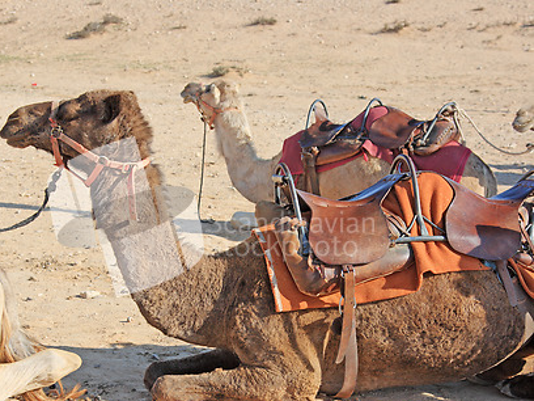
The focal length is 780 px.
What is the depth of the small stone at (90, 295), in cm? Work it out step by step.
Endpoints: (79, 294), (100, 294)
Physical size ~ 19.1 cm
Size in the image = 100 - 79 = 21 px
Distance = focal length * physical size / size in the image = 780 * 19.1 / 21 = 709.4 cm
